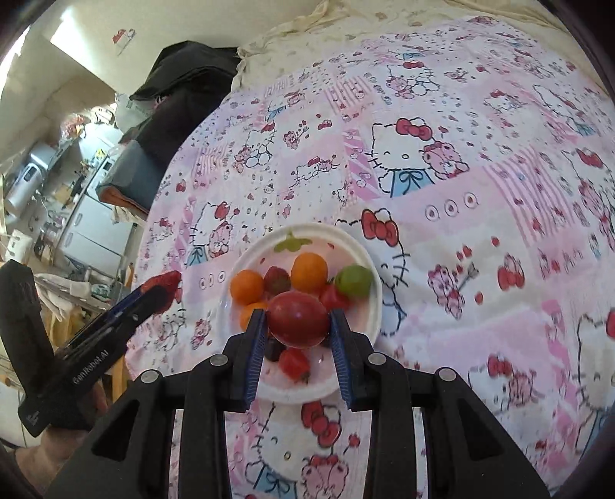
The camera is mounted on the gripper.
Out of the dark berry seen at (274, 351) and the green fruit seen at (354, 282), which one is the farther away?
The dark berry.
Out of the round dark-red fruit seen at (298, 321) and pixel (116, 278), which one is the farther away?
Pixel (116, 278).
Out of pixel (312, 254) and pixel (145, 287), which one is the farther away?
Pixel (312, 254).
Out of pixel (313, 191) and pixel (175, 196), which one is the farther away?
Pixel (175, 196).
